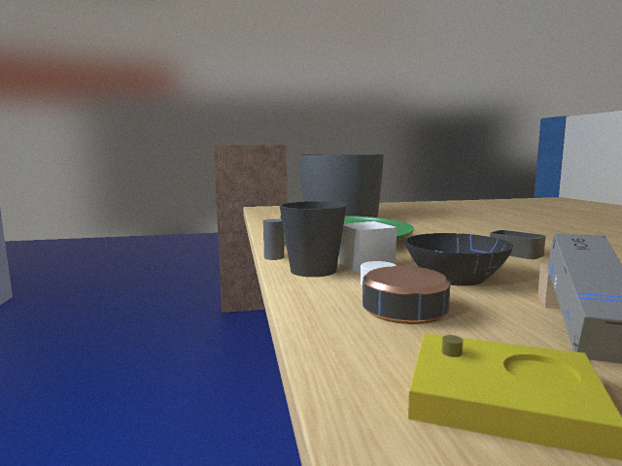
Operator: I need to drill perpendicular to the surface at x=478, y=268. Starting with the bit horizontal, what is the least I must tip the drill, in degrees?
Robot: approximately 32 deg
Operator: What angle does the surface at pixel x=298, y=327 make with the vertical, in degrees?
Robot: approximately 90 deg
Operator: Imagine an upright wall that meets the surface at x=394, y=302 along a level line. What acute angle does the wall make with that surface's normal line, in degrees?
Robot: approximately 90 deg
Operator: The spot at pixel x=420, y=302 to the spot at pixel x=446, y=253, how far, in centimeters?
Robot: approximately 11.2 centimeters
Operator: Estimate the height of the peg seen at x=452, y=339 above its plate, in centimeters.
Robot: approximately 1.0 centimeters
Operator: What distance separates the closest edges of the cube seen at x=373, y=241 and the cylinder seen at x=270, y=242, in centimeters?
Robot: approximately 8.8 centimeters
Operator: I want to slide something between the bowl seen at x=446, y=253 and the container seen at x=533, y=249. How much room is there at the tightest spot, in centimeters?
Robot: approximately 10.3 centimeters
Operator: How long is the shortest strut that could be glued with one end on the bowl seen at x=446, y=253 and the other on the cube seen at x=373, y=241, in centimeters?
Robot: approximately 1.9 centimeters
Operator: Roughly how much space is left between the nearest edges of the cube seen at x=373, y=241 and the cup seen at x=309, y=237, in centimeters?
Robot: approximately 1.1 centimeters
